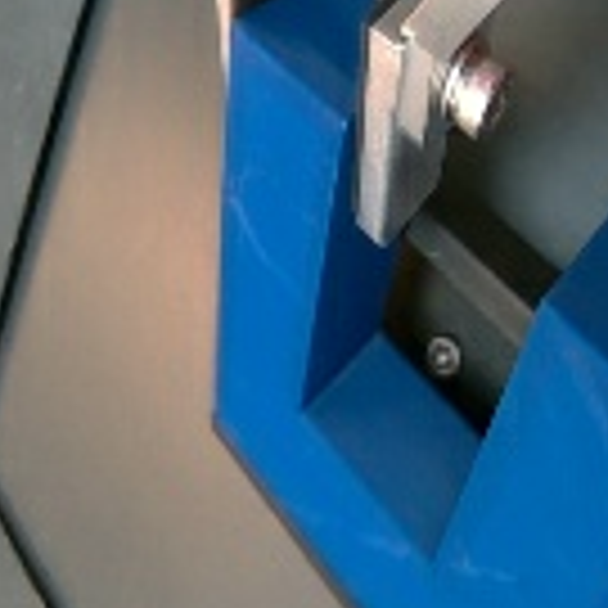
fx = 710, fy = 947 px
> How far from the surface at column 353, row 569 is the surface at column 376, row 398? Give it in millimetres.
33 millimetres
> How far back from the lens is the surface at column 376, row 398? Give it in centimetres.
17.6 centimetres
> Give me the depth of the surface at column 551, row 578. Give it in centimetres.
12.4 centimetres
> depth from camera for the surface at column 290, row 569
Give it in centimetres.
25.5 centimetres
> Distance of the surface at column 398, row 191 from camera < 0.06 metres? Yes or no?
no
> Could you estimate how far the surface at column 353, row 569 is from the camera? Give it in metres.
0.179 metres
